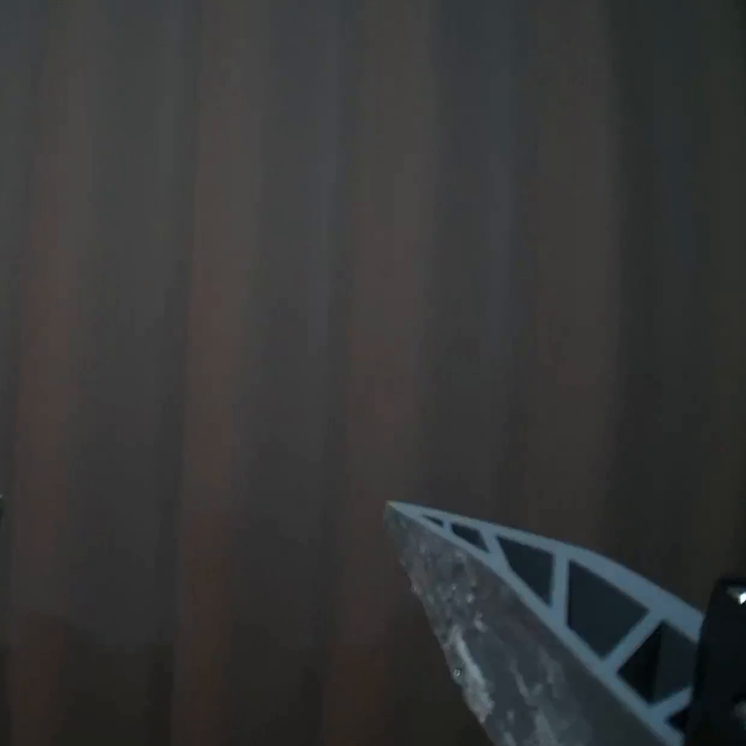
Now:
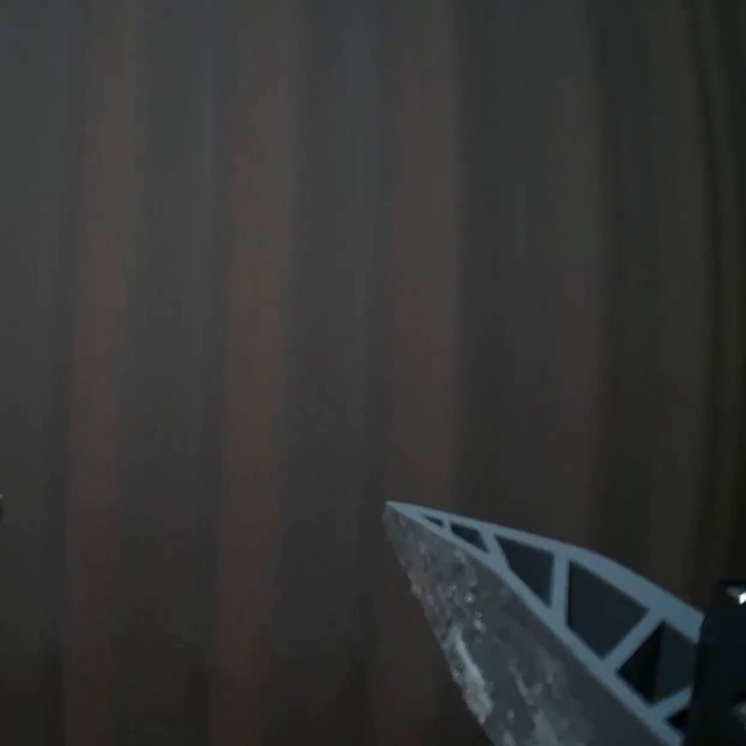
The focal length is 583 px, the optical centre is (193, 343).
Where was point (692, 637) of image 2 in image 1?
on the gripper
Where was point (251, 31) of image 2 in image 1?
[380, 2]
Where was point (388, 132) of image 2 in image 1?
[533, 110]
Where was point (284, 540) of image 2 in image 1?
hidden
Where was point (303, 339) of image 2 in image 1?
[439, 337]
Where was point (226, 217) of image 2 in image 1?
[355, 204]
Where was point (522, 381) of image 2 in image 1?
[676, 386]
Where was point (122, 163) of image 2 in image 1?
[241, 147]
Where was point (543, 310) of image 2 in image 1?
[700, 308]
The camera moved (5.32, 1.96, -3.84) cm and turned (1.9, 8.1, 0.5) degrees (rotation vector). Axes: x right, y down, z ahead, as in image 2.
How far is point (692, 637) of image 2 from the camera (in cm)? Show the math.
Match in image 1: it moves with the camera, so can't triangulate
Estimated depth ≈ 5.6 cm
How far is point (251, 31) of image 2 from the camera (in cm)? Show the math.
Match in image 1: (380, 2)
Lens distortion: too large to triangulate
Estimated depth ≈ 81.6 cm
